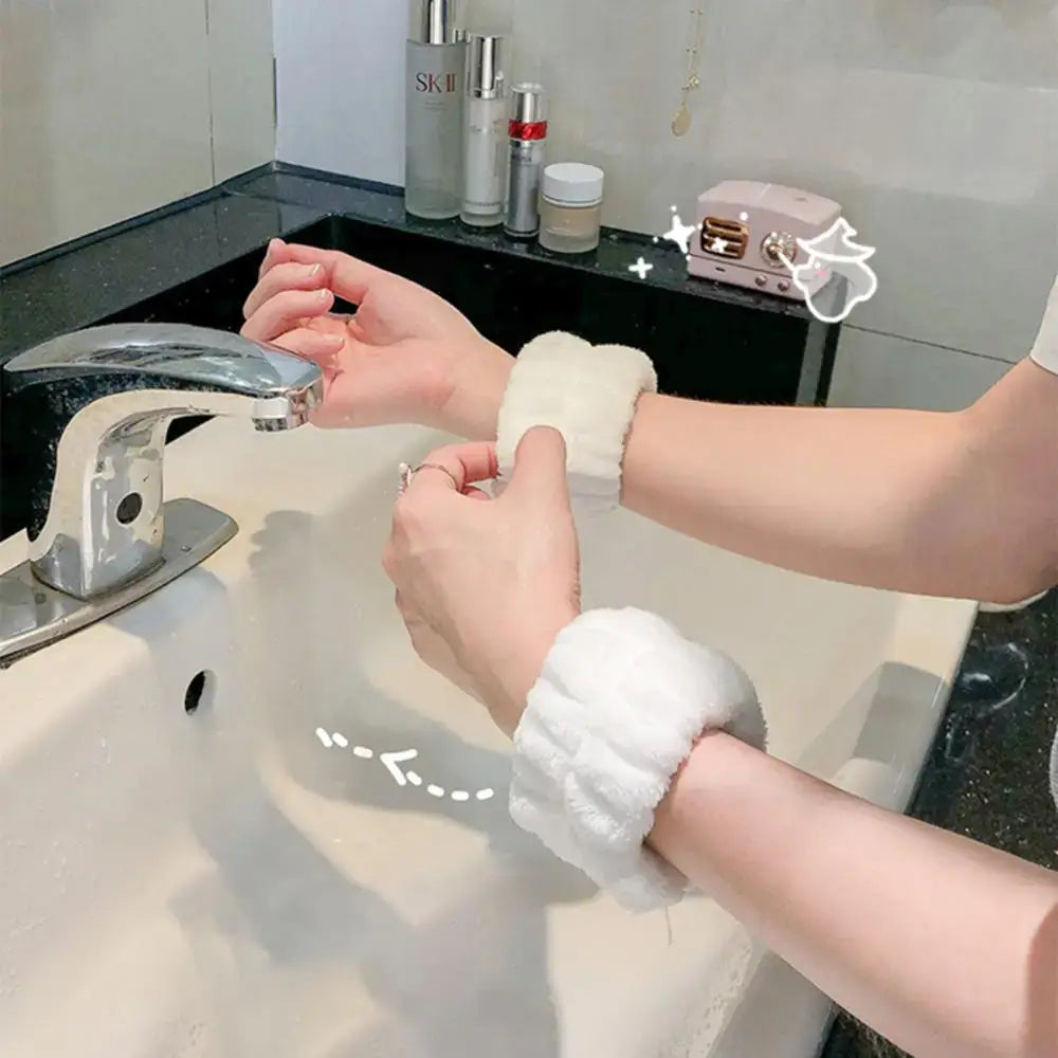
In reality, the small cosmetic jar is 0.05 metres wide.
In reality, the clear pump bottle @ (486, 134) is 0.03 metres wide.
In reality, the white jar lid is 0.05 metres wide.
